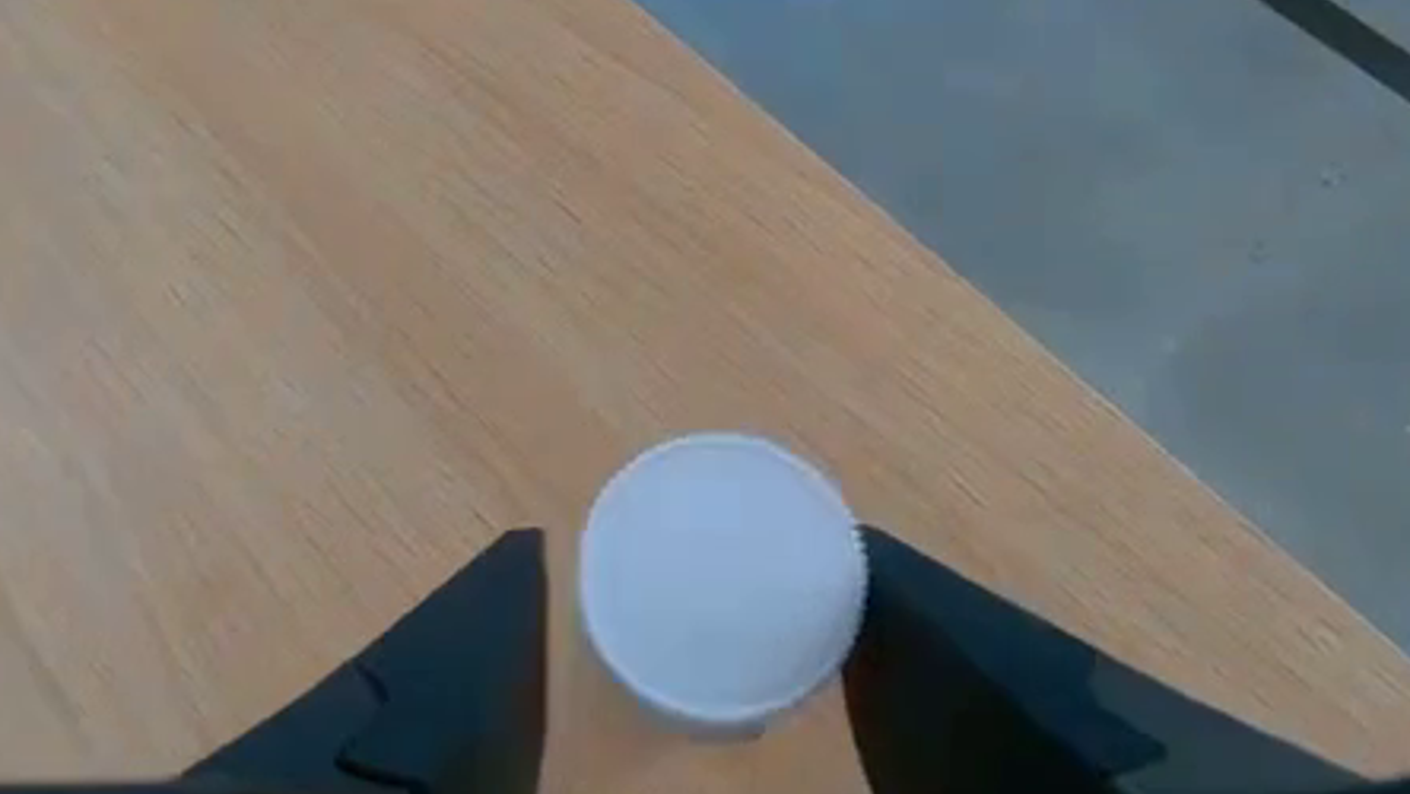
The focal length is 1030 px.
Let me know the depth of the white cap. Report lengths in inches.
3.6 in
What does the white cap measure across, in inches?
1.0 in
